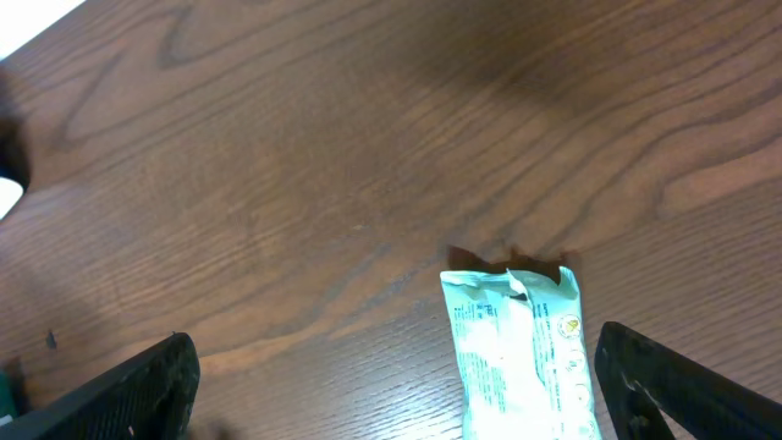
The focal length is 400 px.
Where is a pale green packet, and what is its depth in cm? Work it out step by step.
Location: (515, 313)
Edge pixels: (458, 364), (583, 346)
Size in the image = √((583 - 458)² + (364 - 346)²) = 126 px
Physical size ≈ 6.8 cm
Depth = focal length × physical size / size in the image = 400 × 6.8 / 126 = 21.6 cm
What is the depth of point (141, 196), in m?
0.324
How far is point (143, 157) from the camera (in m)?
0.325
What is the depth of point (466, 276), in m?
0.237
